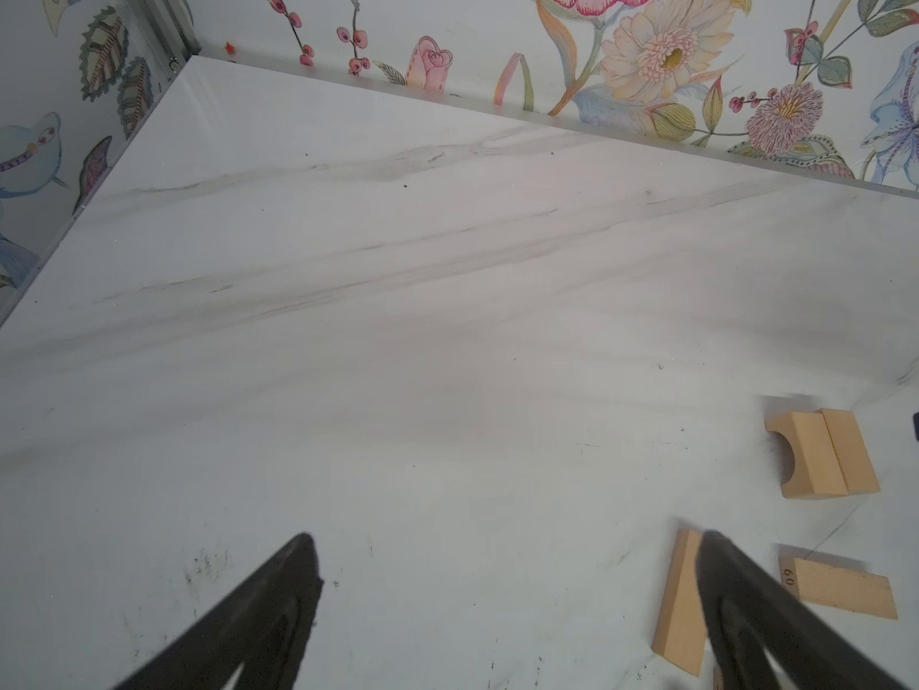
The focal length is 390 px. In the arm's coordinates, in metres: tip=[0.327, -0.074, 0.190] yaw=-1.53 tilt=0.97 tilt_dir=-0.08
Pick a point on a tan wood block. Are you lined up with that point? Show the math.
Tan wood block: at (861, 480)
Where the gripper would land if lowered vertically: (459, 560)
Offset right in the image ~ 0.301 m
Offset up in the image ~ 0.047 m
Image right, in the arm's axes = (cos(yaw), sin(yaw)) = (cos(-1.53), sin(-1.53)) = (0.041, -0.999)
Image up, in the arm's axes = (-sin(yaw), cos(yaw)) = (0.999, 0.041)
Move = offset right * image right + offset up * image up = 0.301 * (0.041, -0.999) + 0.047 * (0.999, 0.041) = (0.059, -0.299) m
New position = tip + move = (0.327, -0.074) + (0.059, -0.299) = (0.386, -0.373) m
Length of the move = sqrt(0.059**2 + (-0.299)**2) = 0.305 m
Lined up (within 0.02 m)? 0.305 >= 0.02, so no
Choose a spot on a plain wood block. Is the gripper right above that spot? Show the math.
Plain wood block: at (815, 480)
Where the gripper would land if lowered vertically: (459, 560)
Offset right in the image ~ 0.260 m
Offset up in the image ~ 0.046 m
Image right, in the arm's axes = (cos(yaw), sin(yaw)) = (cos(-1.53), sin(-1.53)) = (0.041, -0.999)
Image up, in the arm's axes = (-sin(yaw), cos(yaw)) = (0.999, 0.041)
Move = offset right * image right + offset up * image up = 0.260 * (0.041, -0.999) + 0.046 * (0.999, 0.041) = (0.057, -0.258) m
New position = tip + move = (0.327, -0.074) + (0.057, -0.258) = (0.384, -0.332) m
Length of the move = sqrt(0.057**2 + (-0.258)**2) = 0.264 m
Lined up (within 0.02 m)? 0.264 >= 0.02, so no
